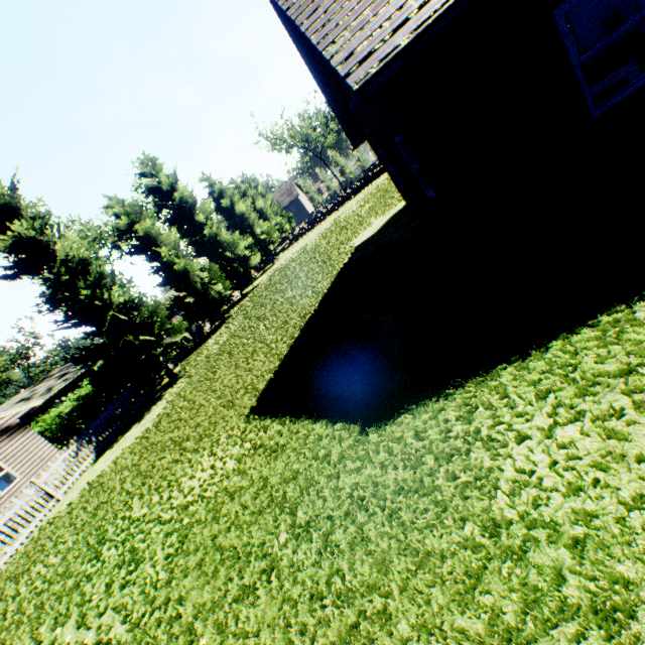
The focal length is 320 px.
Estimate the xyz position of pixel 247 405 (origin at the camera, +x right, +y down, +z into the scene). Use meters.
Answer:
(-1.67, 1.85, 7.17)

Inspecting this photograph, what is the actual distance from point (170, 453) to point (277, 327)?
16.3ft

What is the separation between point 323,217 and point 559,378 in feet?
129

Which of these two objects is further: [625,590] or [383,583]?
[383,583]

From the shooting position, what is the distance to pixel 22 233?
1380 centimetres

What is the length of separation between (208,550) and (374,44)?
756 cm

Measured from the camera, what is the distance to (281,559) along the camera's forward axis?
332 centimetres

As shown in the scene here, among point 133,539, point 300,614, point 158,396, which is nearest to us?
point 300,614

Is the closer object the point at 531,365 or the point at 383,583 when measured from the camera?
the point at 383,583

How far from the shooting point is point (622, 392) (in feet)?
8.32

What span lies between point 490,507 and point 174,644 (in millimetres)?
3514

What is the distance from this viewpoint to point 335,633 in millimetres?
2473

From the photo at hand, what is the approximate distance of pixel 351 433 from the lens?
4.07m

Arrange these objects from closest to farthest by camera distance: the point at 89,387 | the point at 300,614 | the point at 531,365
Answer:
the point at 300,614, the point at 531,365, the point at 89,387

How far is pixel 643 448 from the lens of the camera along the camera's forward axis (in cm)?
219

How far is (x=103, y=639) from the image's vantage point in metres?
4.07

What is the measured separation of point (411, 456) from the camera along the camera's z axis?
10.8 ft

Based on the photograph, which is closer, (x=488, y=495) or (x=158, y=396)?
(x=488, y=495)

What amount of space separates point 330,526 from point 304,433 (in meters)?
1.54

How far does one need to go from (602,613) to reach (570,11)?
18003mm

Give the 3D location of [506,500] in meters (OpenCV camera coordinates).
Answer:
(1.41, 1.36, 2.47)

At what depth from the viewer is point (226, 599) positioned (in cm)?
338

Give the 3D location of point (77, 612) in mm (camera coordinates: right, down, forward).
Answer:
(-3814, 4503, 5012)
